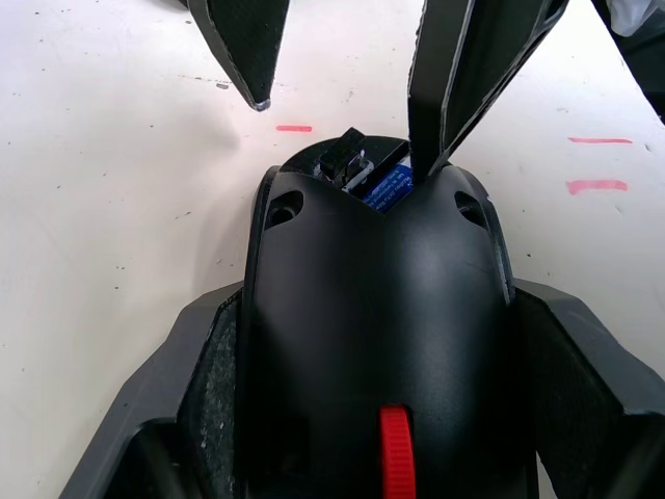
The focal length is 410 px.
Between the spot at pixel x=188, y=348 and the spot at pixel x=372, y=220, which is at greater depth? spot at pixel x=372, y=220
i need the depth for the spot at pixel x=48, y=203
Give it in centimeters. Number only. 12.3
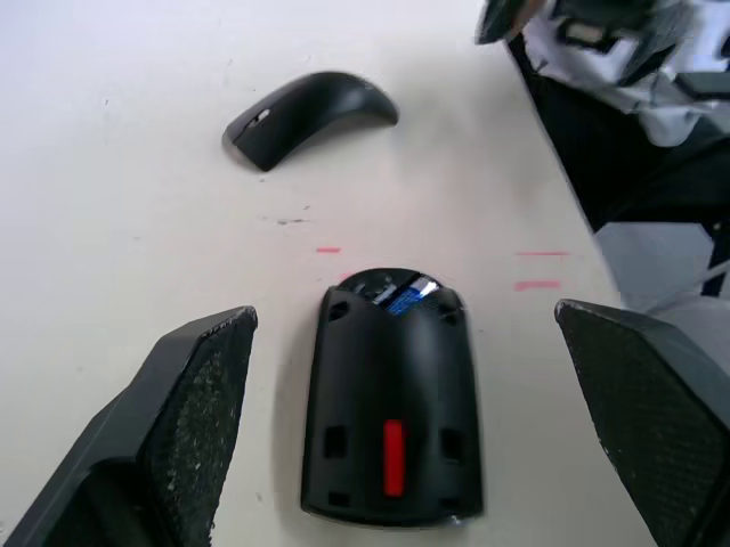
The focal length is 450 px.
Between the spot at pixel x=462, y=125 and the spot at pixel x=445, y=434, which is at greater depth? spot at pixel x=462, y=125
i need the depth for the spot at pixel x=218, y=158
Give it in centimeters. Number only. 27.9
